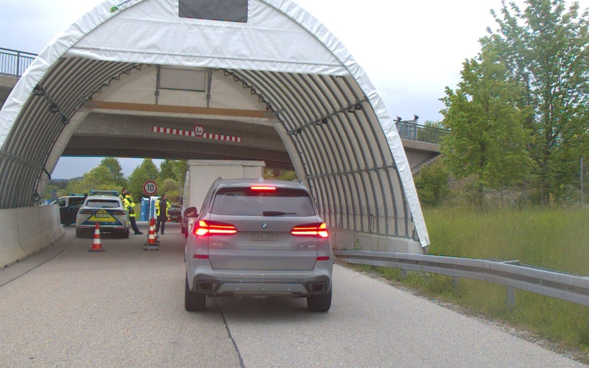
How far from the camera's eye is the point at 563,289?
8.17m

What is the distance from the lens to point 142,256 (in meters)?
17.5

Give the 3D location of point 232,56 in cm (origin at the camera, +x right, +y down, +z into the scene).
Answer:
(-146, -285, 1617)

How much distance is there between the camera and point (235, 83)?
26.2 metres

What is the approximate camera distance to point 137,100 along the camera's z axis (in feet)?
83.5

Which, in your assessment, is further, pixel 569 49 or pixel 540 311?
pixel 569 49

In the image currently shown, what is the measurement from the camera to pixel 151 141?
4309 centimetres

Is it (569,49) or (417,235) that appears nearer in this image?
(417,235)

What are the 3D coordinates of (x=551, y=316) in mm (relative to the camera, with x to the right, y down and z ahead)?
(3187, 1574, 8554)

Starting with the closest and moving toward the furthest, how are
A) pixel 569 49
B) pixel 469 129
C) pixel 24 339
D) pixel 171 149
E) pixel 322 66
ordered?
1. pixel 24 339
2. pixel 322 66
3. pixel 469 129
4. pixel 569 49
5. pixel 171 149

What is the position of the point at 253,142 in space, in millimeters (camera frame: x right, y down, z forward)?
(-2469, -2393, 41884)

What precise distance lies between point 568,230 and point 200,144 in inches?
1332

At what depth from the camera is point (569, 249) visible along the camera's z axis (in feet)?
40.7

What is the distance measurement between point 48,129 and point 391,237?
11158mm

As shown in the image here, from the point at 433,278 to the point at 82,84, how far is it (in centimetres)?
1414

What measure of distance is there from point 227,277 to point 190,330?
803mm

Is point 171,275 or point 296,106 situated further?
point 296,106

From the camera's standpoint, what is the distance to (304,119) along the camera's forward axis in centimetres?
2380

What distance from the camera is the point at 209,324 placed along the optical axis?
833 cm

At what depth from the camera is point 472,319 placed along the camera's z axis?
29.8ft

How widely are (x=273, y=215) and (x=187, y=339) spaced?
1.86 meters

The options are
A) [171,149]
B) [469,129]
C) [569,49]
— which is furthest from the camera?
[171,149]

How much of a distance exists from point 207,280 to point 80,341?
1816mm
